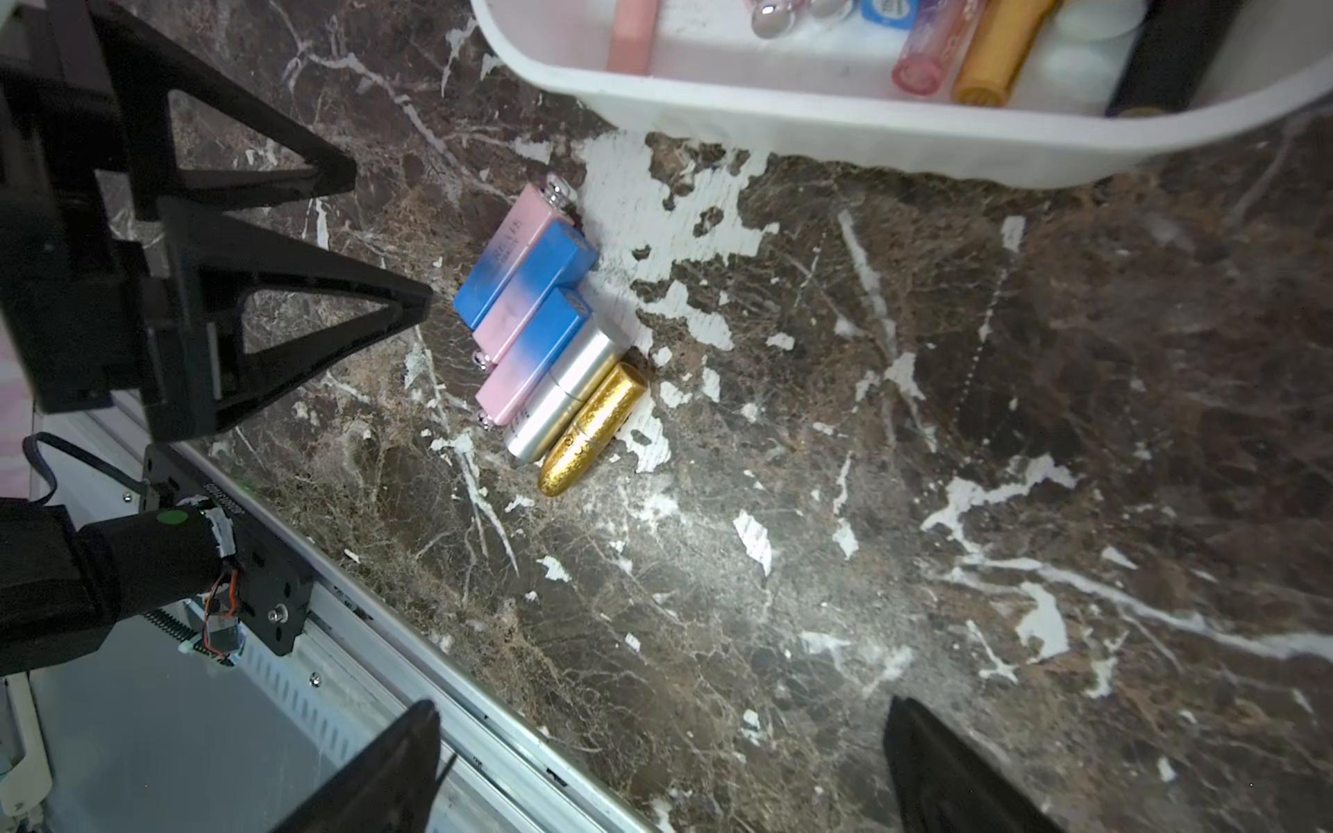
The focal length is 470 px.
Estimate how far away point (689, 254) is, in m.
0.208
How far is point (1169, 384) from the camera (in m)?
0.153
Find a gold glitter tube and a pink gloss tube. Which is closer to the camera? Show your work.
Gold glitter tube: at (604, 414), depth ≈ 21.1 cm
Pink gloss tube: at (923, 67), depth ≈ 15.9 cm
Comparison: 15.9 < 21.1
Answer: pink gloss tube
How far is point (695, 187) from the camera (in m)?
0.205
